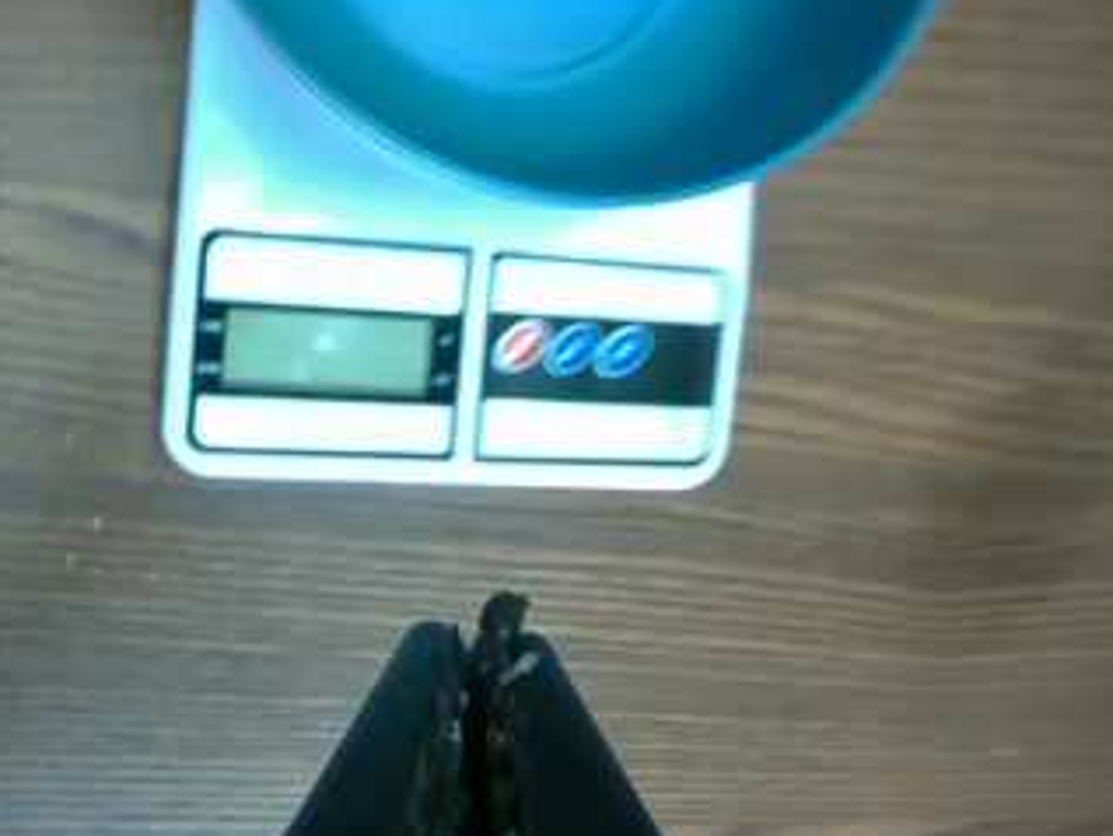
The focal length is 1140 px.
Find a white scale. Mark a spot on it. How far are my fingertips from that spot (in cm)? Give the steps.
Where the fingertips would meet: at (481, 684), depth: about 9.5 cm
White scale: at (442, 334), depth: about 29.8 cm
Ahead = object depth - fingertip depth = 29.8 - 9.5 = 20.3 cm
Right of the fingertips: about -1.2 cm
Down from the fingertips: about -2.0 cm
Distance = sqrt(ahead^2 + right^2 + down^2) = sqrt(20.3^2 + (-1.2)^2 + (-2.0)^2) = 20.4 cm
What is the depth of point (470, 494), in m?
0.318
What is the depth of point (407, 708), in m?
0.077
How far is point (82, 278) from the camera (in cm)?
29.3
